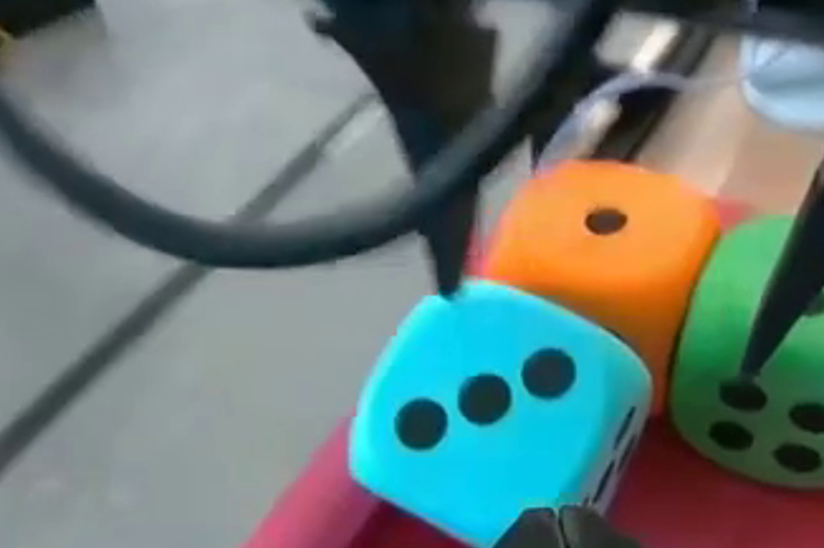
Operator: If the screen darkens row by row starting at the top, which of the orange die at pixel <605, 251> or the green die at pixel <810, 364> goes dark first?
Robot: The orange die.
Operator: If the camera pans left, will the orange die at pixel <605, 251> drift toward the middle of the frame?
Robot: No.
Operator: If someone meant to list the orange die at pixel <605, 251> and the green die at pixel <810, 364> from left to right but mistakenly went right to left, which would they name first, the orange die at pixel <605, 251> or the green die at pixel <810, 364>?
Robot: The green die.
